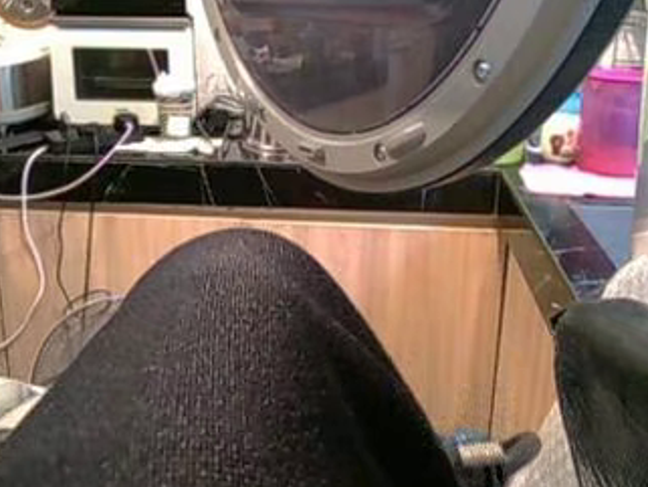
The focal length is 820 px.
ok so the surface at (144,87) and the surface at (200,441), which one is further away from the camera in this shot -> The surface at (144,87) is further.
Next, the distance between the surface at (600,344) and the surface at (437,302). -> 124.7 cm
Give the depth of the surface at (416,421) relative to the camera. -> Around 9.1 cm.
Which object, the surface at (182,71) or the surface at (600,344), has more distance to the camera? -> The surface at (182,71) is the more distant one.
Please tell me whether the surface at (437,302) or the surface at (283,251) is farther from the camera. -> The surface at (437,302) is the more distant one.
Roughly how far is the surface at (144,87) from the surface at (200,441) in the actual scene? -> It comes to 135.1 cm.
